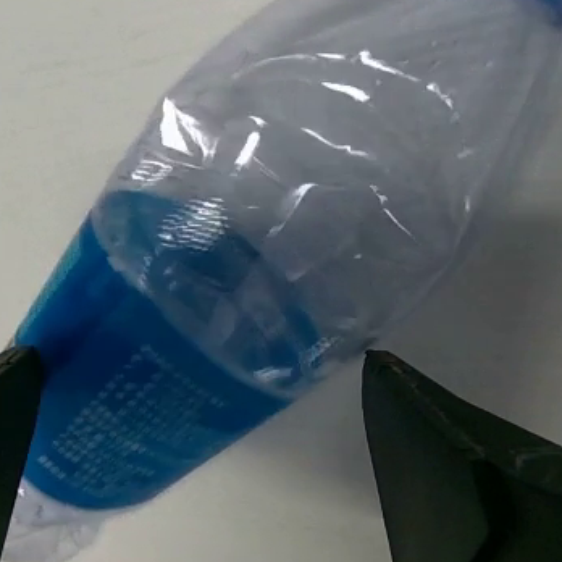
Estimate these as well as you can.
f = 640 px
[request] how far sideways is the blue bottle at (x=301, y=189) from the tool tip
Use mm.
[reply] right by 24 mm
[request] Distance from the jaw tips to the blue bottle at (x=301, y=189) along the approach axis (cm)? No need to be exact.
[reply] 3 cm
